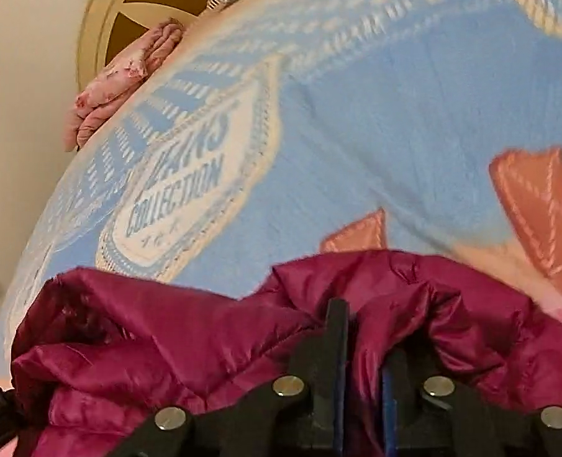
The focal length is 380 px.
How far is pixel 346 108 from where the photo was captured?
30.7cm

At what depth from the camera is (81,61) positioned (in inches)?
64.49

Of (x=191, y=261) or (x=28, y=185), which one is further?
(x=28, y=185)

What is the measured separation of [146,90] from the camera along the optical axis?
3.437 ft

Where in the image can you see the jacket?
(136, 343)

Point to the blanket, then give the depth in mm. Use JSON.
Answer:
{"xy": [445, 95], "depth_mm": 241}

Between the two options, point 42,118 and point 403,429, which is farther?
point 42,118

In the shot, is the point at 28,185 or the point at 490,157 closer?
the point at 490,157

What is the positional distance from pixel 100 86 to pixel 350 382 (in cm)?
142.2

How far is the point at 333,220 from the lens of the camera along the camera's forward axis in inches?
9.54

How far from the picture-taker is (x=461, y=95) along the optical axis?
0.759 ft

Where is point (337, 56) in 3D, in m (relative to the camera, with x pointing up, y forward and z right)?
(0.186, 0.380, 0.056)

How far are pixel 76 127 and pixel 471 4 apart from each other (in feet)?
4.776

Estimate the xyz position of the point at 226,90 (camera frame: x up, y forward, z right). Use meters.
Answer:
(0.202, 0.539, -0.087)

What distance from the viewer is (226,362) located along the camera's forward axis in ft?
0.438

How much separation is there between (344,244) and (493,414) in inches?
6.41

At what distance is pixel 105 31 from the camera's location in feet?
5.000

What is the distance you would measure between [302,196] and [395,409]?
0.214 metres

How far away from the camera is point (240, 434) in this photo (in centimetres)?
6.6
